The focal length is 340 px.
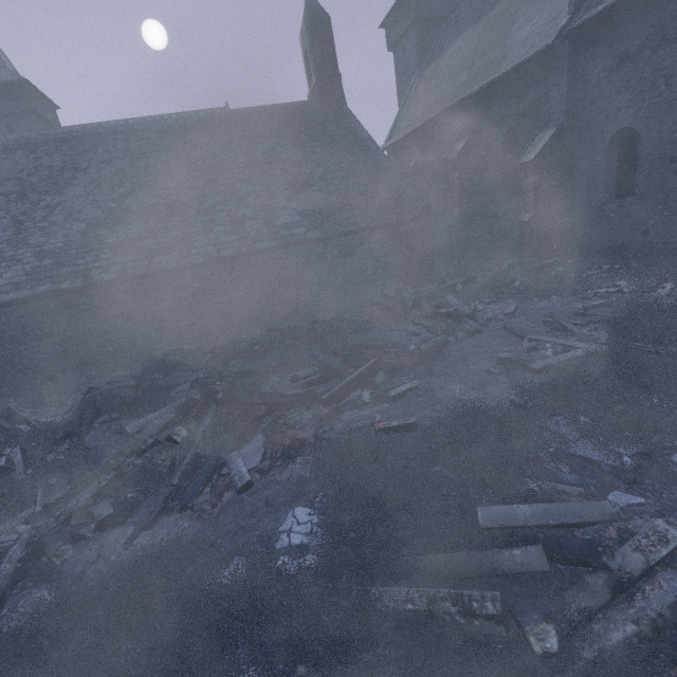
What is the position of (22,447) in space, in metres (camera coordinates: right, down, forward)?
(-5.80, 2.01, 6.22)

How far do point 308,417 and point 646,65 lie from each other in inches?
499

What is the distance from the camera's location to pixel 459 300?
9.94m

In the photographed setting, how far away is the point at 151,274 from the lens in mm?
10875

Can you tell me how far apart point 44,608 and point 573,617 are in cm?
447

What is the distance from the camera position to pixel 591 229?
454 inches

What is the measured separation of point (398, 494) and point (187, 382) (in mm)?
5569

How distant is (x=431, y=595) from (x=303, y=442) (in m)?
2.92

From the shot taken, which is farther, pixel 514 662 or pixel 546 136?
pixel 546 136

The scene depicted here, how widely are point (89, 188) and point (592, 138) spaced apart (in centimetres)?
1750

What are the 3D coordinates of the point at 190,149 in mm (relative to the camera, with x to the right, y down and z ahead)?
(-6192, -7923, 14203)

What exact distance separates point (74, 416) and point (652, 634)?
8.66m

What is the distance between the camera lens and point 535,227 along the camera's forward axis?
11.9 metres

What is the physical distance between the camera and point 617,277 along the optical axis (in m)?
9.45

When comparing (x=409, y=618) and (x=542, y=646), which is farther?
(x=409, y=618)

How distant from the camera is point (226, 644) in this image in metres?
2.61

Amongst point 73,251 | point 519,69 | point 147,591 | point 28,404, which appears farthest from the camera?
point 519,69

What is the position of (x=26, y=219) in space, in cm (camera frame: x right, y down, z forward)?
(-1073, -410, 1166)

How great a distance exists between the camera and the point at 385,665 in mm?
2451

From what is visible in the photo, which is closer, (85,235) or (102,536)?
(102,536)

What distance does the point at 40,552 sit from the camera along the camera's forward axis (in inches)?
163

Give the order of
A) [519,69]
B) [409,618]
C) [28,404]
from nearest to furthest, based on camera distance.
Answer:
[409,618] < [28,404] < [519,69]

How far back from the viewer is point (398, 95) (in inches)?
954
